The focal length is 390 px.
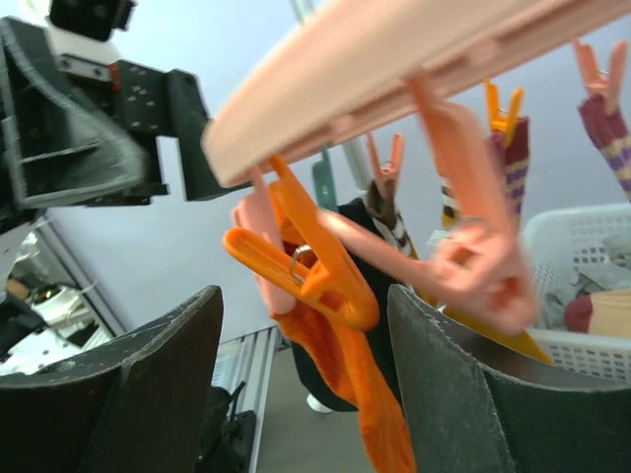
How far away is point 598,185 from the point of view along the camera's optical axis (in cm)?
65.4

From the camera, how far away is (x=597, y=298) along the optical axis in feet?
1.333

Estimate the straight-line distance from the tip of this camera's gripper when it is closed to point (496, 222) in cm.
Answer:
8.1

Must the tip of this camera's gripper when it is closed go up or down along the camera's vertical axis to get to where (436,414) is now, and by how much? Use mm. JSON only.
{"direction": "down", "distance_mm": 22}

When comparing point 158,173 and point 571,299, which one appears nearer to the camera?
point 158,173

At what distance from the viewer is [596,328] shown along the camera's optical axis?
0.392 metres

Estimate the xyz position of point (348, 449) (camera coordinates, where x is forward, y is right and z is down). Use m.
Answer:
(0.470, 0.041, 0.257)

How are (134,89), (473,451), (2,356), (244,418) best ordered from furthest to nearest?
(244,418), (2,356), (134,89), (473,451)

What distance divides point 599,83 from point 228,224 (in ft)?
1.795

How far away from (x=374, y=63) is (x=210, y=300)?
0.089 meters

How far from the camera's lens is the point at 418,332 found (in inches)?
4.21

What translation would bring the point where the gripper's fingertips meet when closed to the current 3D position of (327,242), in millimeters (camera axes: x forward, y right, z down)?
(29, 9, -19)

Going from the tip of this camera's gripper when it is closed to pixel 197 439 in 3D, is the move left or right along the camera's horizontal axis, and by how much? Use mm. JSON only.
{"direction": "left", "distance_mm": 31}

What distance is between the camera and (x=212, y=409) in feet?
1.456

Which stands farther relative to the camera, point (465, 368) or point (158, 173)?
point (158, 173)

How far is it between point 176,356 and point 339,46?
9.8cm

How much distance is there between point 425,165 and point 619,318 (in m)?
0.353

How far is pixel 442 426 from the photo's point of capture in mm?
88

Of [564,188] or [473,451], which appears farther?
[564,188]

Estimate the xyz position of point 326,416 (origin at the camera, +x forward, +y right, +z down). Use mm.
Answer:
(528, 16, 242)

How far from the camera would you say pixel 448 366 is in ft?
0.277

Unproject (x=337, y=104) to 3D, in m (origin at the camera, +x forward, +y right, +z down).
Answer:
(0.125, 0.007, -0.044)

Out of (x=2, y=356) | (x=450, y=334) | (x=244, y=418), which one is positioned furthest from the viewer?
(x=244, y=418)

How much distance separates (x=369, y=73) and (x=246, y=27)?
0.527 m

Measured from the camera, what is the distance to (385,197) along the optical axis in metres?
0.325

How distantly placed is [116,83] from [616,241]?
575mm

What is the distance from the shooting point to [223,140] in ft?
0.565
